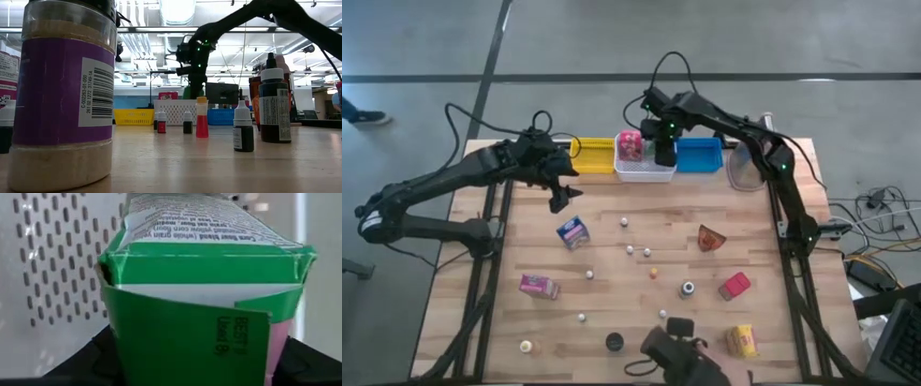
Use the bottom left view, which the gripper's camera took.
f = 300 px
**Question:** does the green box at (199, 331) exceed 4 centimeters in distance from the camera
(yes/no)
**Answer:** Yes

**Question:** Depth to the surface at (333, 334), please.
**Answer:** 23.6 centimeters

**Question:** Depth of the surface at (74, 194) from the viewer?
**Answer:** 17.3 centimeters

